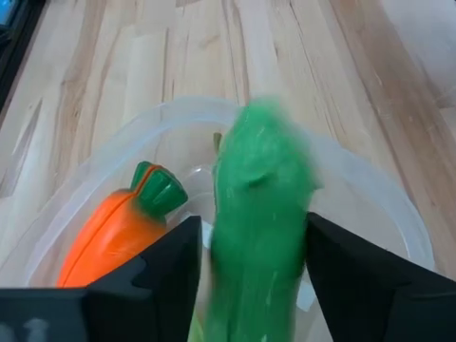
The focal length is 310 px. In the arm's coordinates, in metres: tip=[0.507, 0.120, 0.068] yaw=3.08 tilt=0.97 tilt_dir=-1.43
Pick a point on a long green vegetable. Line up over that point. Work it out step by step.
Long green vegetable: at (266, 183)
Where the gripper would land: (274, 276)
Error right in the image ≈ 0.011 m (measured in the arm's xy plane; from this camera angle, the point appears left of the landing spot)
Error up in the image ≈ -0.002 m
Image right, in the arm's axes = (cos(yaw), sin(yaw)) = (cos(3.08), sin(3.08)) = (-0.998, 0.062)
Image up, in the arm's axes = (-sin(yaw), cos(yaw)) = (-0.062, -0.998)
Move = error right · image right + error up · image up = 0.011 · (-0.998, 0.062) + (-0.002) · (-0.062, -0.998) = (-0.011, 0.003) m
Target = tip + move = (0.507, 0.120) + (-0.011, 0.003) = (0.496, 0.123) m
Length of the move = √((-0.011)² + 0.003²) = 0.011 m
Lined up to begin with (within 0.02 m)? 0.011 < 0.02, so yes
